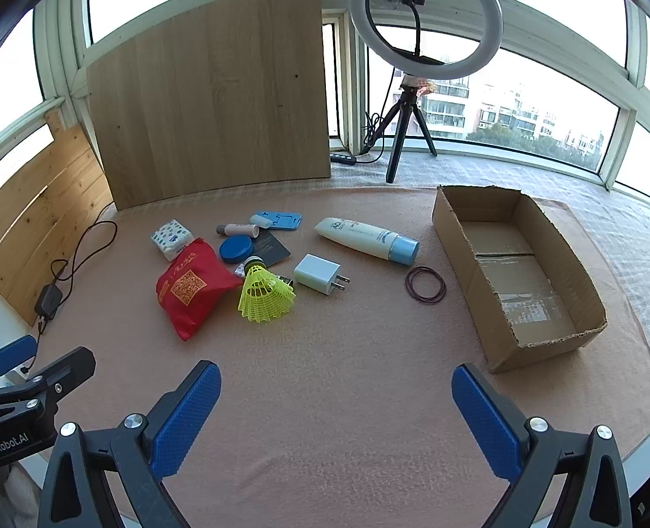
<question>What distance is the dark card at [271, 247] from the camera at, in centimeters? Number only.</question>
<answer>38.4</answer>
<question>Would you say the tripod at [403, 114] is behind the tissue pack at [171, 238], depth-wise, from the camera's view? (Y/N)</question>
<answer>Y</answer>
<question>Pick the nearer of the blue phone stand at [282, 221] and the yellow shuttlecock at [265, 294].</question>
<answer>yellow shuttlecock</answer>
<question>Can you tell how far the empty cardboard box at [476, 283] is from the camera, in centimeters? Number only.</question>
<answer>26.5</answer>
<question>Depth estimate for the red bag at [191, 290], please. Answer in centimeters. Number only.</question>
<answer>28.7</answer>
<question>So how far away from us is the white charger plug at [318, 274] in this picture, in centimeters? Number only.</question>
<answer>31.7</answer>
